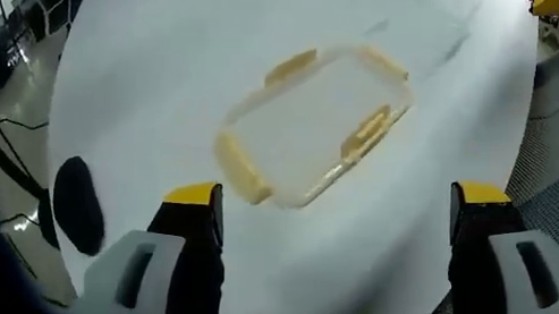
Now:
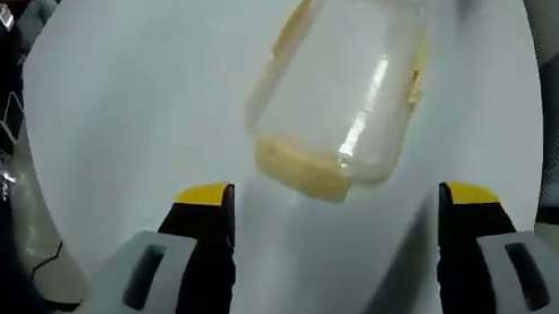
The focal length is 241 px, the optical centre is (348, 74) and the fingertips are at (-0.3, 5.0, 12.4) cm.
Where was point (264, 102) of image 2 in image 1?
[244, 112]
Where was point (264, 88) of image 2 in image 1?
[249, 103]
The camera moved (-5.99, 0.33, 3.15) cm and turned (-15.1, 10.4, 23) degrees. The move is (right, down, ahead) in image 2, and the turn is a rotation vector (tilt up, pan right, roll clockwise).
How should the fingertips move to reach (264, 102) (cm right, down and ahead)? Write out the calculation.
Same point in image 1: (244, 112)
Lens distortion: small
Without the rotation = (244, 112) rotated by (15.1, -10.4, -23) degrees = (205, 99)
Parallax in x = 205 - 264 = -59 px
Pixels from centre = 205 - 348 = -143 px
Depth = (focal length · move right - pixels from centre · move ahead) / parallax = (241 · (-5.99) - (-143) · 3.15) / (-59) = (-1443.59 - (-450.45)) / (-59) = -993.14 / (-59) = 16.8 cm
Right of the camera ≈ -6.1 cm
Down from the camera ≈ 2.1 cm
Offset = (right, down, depth) - fingertips = (-6.1, 2.1, 16.8) - (-0.3, 5.0, 12.4) = (-5.8, -2.9, 4.4) cm
If I closed now, would that point be between the fingertips? no
